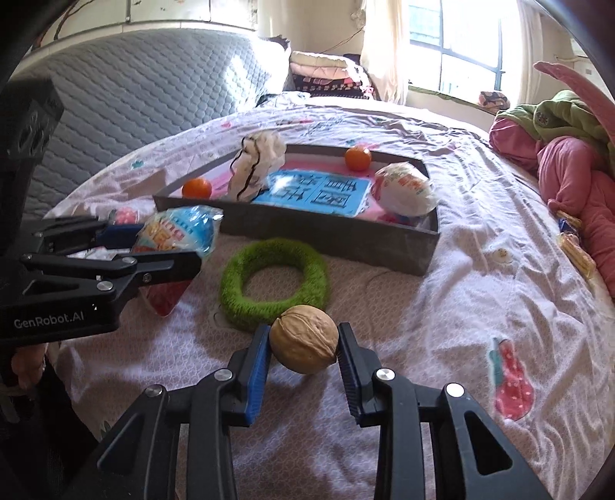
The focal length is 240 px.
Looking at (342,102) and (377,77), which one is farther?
(377,77)

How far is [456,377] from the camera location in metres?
0.105

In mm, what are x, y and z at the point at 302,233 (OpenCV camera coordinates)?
(-2, -28, 185)

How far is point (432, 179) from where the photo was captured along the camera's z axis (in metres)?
0.320

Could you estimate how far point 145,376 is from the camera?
11.1 cm

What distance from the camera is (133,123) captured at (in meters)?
0.543

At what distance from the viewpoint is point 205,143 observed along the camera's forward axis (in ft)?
1.529

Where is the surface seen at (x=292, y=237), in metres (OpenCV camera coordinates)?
(-0.010, -0.026, 0.192)

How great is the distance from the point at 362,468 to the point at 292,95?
168.2 cm

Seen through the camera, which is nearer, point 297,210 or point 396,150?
point 297,210

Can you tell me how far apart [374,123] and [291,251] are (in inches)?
25.91

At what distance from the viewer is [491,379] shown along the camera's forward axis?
0.090 meters

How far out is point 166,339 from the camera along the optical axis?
13.6 centimetres

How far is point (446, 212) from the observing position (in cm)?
24.0

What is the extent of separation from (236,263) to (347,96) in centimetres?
196.7

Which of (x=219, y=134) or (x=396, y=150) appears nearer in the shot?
(x=396, y=150)

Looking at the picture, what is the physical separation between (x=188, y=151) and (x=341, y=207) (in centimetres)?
40.3

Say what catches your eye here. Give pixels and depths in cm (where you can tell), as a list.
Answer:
- grey headboard (135, 108): 52.2 cm
- walnut (304, 339): 10.0 cm
- green fuzzy ring (275, 283)
